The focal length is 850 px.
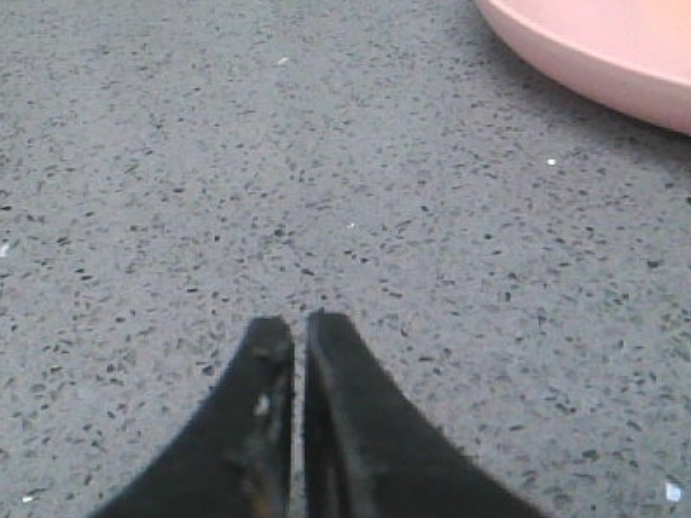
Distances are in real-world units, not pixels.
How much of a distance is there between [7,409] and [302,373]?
2.36 inches

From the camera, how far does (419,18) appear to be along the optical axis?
31.2cm

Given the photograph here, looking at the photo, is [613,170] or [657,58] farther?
[657,58]

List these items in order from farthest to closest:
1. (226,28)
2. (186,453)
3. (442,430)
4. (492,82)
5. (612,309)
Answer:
1. (226,28)
2. (492,82)
3. (612,309)
4. (442,430)
5. (186,453)

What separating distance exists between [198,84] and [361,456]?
0.218m

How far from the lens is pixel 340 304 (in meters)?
0.196

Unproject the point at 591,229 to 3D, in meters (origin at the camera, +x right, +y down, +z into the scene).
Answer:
(0.061, -0.008, 0.216)

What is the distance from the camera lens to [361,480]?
0.242 feet

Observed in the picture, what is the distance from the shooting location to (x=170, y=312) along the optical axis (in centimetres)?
19.4

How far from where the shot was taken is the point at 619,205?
22.3cm

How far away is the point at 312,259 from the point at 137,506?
0.142 m

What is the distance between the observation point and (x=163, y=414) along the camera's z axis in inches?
6.81

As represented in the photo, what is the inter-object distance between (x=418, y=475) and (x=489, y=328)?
0.119 m

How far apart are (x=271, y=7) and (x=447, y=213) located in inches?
5.61

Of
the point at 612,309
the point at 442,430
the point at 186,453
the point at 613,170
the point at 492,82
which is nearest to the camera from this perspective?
the point at 186,453

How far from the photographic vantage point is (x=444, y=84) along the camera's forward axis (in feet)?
0.895

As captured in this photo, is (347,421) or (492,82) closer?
(347,421)

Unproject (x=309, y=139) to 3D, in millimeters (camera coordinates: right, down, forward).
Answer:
(-11, -35, 249)

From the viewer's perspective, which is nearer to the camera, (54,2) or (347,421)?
(347,421)

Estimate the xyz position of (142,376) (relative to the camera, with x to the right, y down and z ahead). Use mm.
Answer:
(-43, 25, 180)

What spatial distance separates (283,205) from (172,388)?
2.56 inches

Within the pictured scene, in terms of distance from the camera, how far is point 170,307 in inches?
7.71

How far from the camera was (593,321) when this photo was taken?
192 mm
